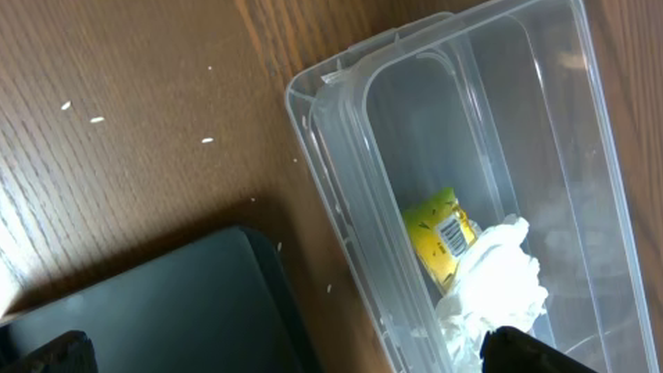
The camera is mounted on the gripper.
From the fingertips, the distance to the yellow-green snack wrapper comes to 24 cm.
